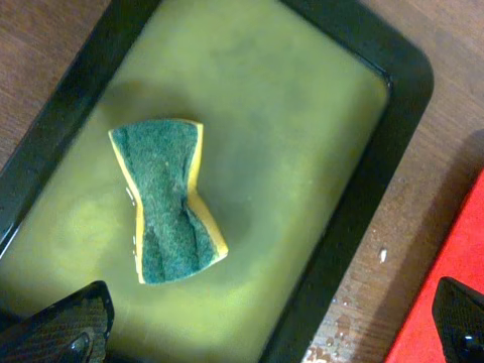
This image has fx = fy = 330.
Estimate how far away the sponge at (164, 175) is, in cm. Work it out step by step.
True size: about 9.0 cm
Edge pixels: (153, 120), (185, 277)
Size in pixels = sqrt((185 - 153)^2 + (277 - 120)^2) = 160 px
Distance = focal length * true size / size in pixels = 330 * 9.0 / 160 = 18.6 cm
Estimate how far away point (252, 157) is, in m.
0.225
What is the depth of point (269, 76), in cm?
22.8
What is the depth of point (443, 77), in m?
0.274
